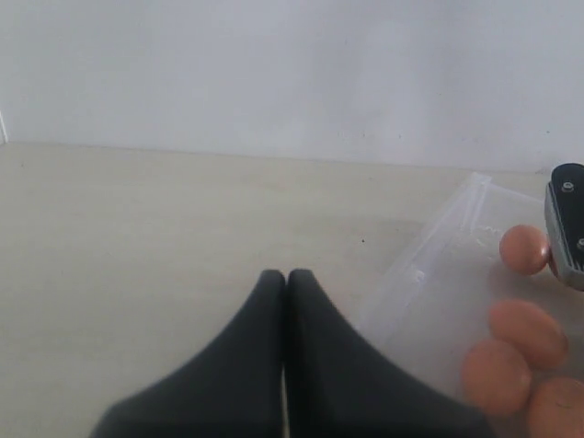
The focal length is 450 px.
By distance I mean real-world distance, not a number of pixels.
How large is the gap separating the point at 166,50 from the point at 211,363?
60.2 centimetres

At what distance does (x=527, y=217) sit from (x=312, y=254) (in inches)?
9.22

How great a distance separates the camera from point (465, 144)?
2.133 feet

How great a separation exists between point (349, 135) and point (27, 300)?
44.4cm

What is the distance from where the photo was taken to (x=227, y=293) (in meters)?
0.41

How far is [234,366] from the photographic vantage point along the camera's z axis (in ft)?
0.23

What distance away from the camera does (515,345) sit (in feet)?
1.12

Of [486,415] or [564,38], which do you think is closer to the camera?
[486,415]

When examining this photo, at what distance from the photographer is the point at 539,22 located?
22.16 inches

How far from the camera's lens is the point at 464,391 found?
31.8 cm

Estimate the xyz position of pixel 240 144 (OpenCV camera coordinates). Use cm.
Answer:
(-7.6, -11.0, 66.5)

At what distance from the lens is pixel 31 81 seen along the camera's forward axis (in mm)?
630

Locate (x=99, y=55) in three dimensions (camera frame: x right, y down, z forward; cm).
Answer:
(-25.9, -22.1, 60.6)

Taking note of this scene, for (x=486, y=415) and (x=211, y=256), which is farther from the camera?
(x=211, y=256)

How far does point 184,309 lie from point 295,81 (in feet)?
1.17

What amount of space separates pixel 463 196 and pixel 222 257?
0.27m

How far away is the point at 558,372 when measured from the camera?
339 mm

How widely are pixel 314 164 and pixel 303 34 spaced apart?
179 millimetres

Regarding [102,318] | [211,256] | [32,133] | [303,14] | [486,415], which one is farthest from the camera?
[32,133]

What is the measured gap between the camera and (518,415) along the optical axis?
302 mm

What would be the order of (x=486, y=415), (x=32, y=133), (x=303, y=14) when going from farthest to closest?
(x=32, y=133) > (x=303, y=14) > (x=486, y=415)

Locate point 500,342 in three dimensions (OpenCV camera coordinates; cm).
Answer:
(15.2, 9.0, 33.9)

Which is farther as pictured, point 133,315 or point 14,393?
point 133,315
